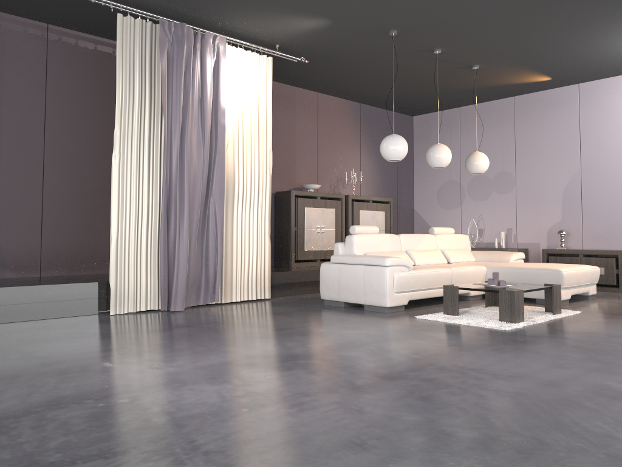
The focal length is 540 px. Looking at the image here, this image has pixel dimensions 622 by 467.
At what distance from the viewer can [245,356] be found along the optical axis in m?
3.28

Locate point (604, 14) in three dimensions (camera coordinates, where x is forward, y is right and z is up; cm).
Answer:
(549, 299, 196)

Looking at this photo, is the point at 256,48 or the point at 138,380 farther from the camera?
the point at 256,48

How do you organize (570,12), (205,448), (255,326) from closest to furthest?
(205,448) < (255,326) < (570,12)

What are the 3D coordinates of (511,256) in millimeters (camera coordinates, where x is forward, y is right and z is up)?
(6796, 2536, -631)

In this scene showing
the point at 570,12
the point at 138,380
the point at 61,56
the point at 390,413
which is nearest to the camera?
the point at 390,413

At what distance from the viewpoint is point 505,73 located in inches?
295

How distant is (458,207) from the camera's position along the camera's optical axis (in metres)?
9.38

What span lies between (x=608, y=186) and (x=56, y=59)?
7313 mm

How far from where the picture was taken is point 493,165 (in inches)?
351

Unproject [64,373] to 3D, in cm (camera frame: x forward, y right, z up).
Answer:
(285, -131, -88)

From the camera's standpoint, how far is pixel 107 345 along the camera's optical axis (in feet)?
11.8

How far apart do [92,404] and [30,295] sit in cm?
274

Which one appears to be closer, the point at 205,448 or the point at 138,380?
the point at 205,448

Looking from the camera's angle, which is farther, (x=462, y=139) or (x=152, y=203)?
(x=462, y=139)

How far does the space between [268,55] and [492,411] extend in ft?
17.8

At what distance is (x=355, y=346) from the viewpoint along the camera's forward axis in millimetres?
3565

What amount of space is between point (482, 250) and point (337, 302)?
151 inches

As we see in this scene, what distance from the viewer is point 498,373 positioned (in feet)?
9.43

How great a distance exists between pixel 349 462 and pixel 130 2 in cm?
486

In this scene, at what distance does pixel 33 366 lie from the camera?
3.00 m

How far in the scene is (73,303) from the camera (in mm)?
4876

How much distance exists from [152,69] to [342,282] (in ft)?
9.40
